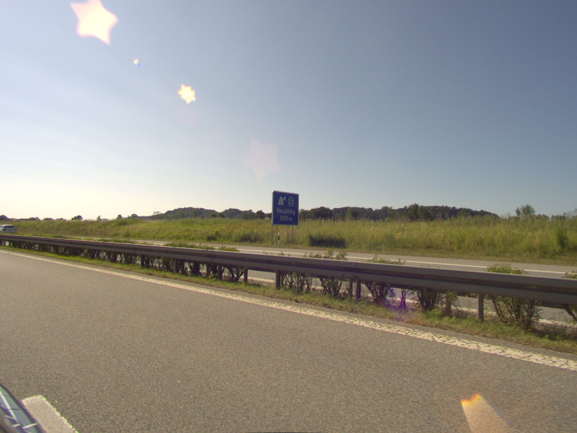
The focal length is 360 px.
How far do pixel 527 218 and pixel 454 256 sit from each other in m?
10.1

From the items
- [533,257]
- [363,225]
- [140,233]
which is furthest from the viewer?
[140,233]

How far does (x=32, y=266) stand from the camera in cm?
1273

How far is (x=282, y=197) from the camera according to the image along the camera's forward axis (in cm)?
2754

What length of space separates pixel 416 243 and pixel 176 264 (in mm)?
16571

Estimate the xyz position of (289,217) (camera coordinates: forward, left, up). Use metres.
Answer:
(28.12, -0.10, -0.10)

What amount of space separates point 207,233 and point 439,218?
22.1 meters

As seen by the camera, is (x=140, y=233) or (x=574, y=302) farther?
(x=140, y=233)

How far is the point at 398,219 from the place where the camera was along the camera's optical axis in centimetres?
2987

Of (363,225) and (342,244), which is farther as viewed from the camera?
(363,225)

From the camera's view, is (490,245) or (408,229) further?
(408,229)

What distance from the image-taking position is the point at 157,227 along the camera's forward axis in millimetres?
46922

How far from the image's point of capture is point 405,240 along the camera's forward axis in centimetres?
2360

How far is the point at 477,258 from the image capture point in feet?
55.5

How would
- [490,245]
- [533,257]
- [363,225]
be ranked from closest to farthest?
[533,257]
[490,245]
[363,225]

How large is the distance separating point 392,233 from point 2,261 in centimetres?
2276

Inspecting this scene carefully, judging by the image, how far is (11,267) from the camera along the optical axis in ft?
40.9

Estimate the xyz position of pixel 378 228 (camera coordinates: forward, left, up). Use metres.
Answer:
(28.56, -7.15, -0.96)

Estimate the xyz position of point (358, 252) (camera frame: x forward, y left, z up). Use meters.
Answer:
(21.27, -4.11, -2.05)

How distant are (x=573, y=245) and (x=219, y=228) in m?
30.6

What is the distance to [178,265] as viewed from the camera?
1067 cm

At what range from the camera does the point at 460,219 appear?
2725cm

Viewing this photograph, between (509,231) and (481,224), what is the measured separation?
3.59m
